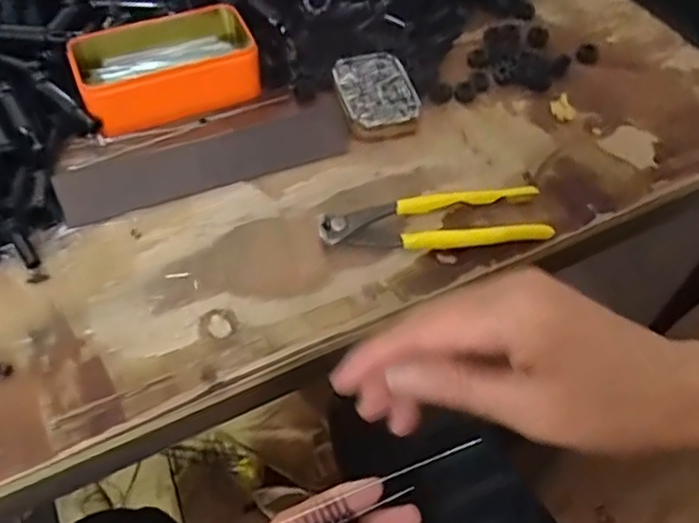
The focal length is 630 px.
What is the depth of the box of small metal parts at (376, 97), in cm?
53.0
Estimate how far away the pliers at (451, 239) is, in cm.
45.5
